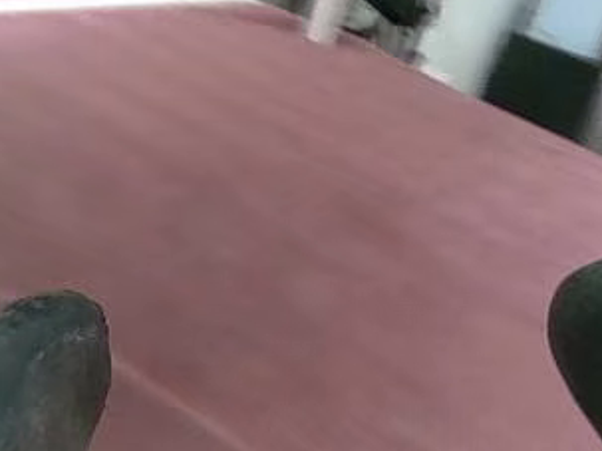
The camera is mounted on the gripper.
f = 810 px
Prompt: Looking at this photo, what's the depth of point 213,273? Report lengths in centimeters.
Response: ~36.0 centimeters

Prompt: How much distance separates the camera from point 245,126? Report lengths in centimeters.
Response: ~53.5 centimeters

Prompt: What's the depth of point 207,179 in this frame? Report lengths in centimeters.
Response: ~44.3 centimeters

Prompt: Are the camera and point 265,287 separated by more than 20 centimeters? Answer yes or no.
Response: yes

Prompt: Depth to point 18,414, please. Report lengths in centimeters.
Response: ~6.8 centimeters

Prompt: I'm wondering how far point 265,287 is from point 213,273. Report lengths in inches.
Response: ~0.9 inches

